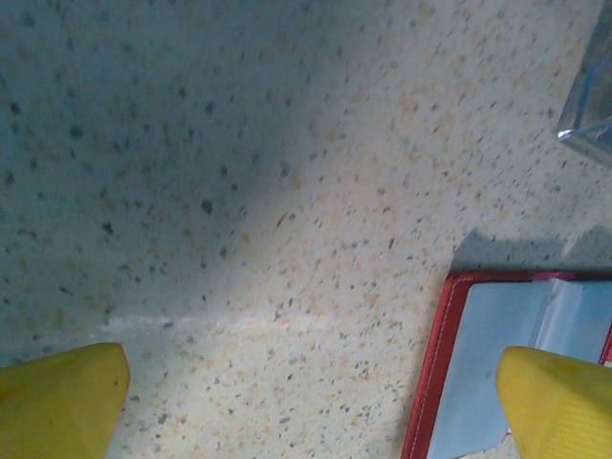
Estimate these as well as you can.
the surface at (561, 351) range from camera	8.0 in.
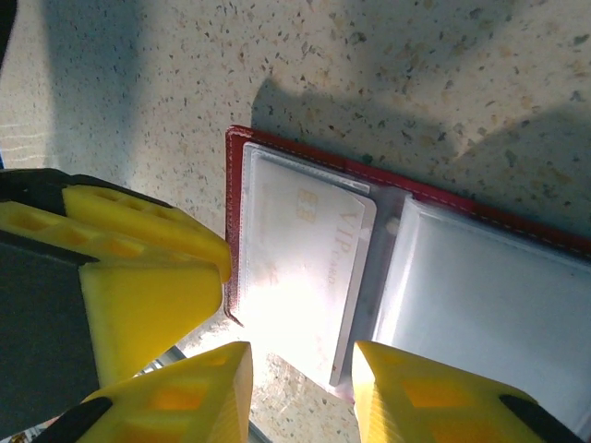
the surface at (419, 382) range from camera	2.8 in.
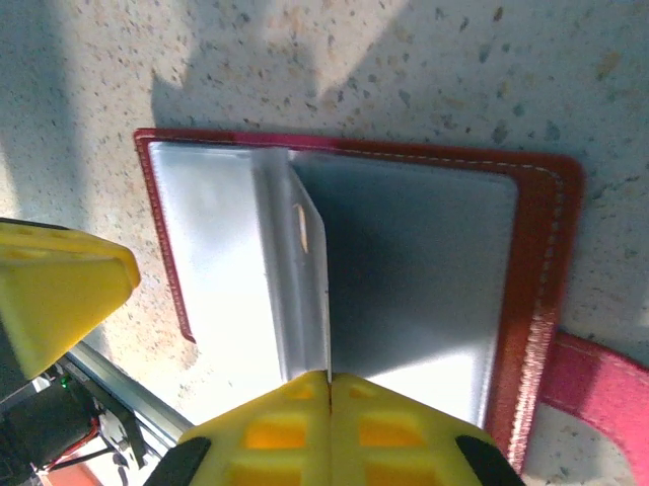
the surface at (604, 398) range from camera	3.5 in.
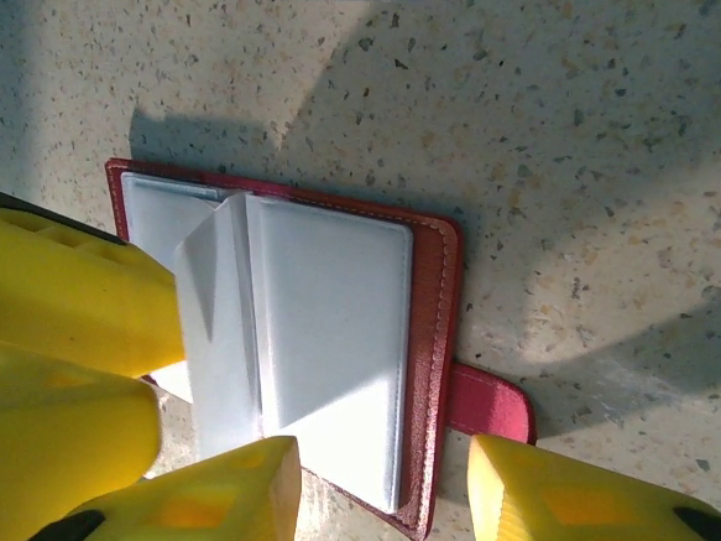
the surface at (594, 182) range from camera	4.0 in.
